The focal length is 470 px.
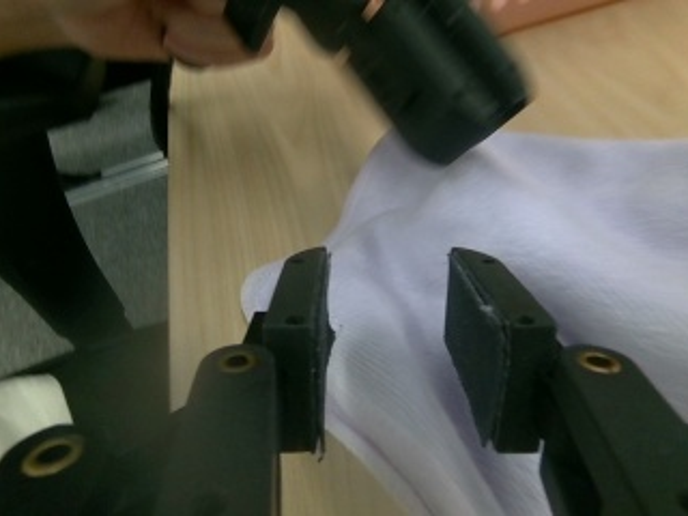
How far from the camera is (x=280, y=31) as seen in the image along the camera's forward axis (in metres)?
0.320

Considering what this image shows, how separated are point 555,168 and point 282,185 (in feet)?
0.417

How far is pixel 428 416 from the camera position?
0.143 meters

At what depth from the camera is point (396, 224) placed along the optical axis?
0.644 feet

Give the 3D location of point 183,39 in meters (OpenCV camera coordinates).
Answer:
(-0.062, -0.085, 0.181)

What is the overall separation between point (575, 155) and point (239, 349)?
0.189 meters

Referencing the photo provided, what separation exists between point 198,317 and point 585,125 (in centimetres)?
19.7

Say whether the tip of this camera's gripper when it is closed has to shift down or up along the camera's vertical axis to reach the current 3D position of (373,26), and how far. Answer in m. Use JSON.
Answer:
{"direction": "up", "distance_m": 0.061}

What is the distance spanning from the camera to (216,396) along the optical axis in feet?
0.201

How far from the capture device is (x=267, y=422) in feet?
0.185

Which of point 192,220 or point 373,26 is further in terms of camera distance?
point 192,220

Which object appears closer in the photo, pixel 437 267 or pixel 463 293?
pixel 463 293

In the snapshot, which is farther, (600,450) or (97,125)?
(97,125)

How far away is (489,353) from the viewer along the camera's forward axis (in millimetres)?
80

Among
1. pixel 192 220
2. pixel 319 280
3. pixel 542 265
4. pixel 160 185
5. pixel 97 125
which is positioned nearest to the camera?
pixel 319 280

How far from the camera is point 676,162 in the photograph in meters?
0.195

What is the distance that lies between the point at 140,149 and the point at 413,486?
152.8cm

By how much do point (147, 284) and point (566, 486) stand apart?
1.187m

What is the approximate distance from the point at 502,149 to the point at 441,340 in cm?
10.1

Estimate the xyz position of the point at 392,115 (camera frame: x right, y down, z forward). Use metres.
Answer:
(0.012, -0.035, 0.116)

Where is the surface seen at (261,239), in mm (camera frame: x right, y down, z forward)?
(-38, -8, 215)

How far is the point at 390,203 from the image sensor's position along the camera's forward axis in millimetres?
204

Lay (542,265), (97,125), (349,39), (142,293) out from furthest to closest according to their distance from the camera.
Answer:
(97,125) > (142,293) > (542,265) > (349,39)

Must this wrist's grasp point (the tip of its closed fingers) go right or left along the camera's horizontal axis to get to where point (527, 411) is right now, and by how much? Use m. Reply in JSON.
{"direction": "right", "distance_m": 0.021}

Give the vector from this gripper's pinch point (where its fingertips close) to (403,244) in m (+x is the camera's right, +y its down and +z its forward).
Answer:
(0.014, -0.012, 0.079)

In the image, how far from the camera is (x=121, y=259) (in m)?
1.199

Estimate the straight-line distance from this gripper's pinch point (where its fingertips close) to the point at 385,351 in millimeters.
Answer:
58
